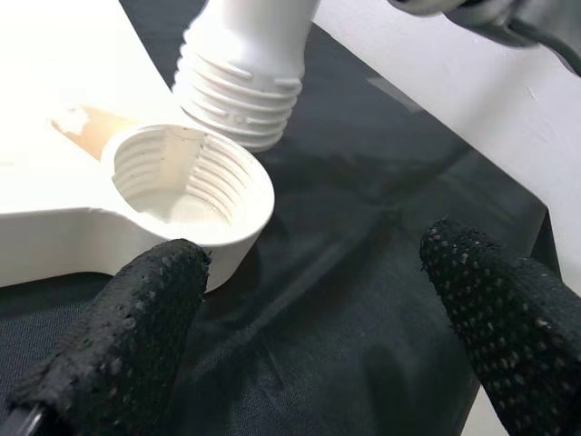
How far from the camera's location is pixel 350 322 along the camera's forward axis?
207 mm

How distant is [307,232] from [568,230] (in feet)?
1.225

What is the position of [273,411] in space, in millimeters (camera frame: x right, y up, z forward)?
(-8, -83, 157)

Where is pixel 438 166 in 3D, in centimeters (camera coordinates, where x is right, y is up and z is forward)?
(16.1, 5.6, 41.3)

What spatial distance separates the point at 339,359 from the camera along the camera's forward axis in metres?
0.189

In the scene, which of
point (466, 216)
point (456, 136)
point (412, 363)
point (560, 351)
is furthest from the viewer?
point (456, 136)

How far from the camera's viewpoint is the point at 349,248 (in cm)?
24.6

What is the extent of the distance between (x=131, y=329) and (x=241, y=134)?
0.158 m

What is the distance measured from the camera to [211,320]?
0.172 meters

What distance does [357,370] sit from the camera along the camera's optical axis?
0.190 metres

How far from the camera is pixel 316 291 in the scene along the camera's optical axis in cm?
21.1

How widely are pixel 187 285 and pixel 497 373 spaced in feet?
0.223

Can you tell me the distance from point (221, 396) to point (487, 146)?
46.2 cm

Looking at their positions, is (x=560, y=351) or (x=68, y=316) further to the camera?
(x=68, y=316)

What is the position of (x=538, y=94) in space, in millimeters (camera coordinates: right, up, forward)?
(289, 144, 435)

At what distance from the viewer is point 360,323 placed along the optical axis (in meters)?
0.209

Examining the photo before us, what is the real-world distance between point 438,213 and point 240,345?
241mm

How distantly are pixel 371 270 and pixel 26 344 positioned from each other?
0.599 ft

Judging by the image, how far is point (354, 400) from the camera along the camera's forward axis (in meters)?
0.178

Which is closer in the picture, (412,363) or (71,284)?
(71,284)

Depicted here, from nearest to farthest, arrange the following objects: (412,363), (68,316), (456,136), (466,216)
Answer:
(68,316) < (412,363) < (466,216) < (456,136)

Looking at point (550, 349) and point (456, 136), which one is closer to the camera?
point (550, 349)

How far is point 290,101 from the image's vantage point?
0.208 m
